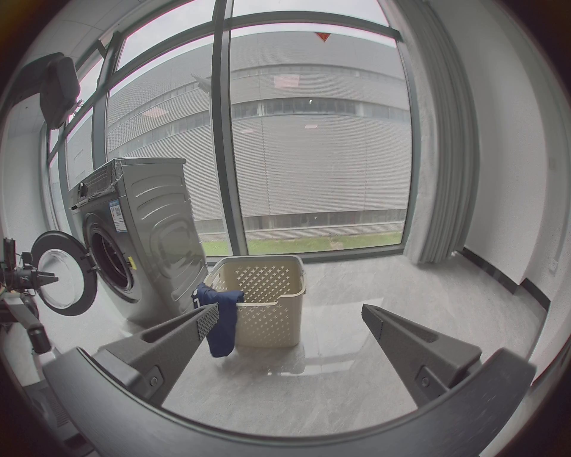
Looking through the camera, the spot at pixel (x=261, y=289) is about 74.7cm away.
The camera is separated from the spot at pixel (x=311, y=164) by 102.2cm.
The spot at pixel (x=150, y=259) lies at roughly 44.3cm from the camera.
The distance separating the spot at pixel (x=150, y=259) and the spot at pixel (x=311, y=164) is roughly 104.5cm.
